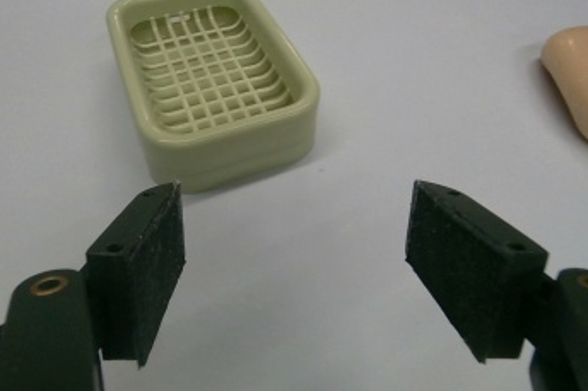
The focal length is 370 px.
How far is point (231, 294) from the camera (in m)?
0.146
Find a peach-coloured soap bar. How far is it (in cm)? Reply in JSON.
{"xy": [582, 52], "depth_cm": 20.6}
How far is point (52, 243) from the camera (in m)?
0.156
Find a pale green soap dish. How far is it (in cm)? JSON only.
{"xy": [221, 84], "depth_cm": 19.4}
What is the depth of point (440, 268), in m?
0.086
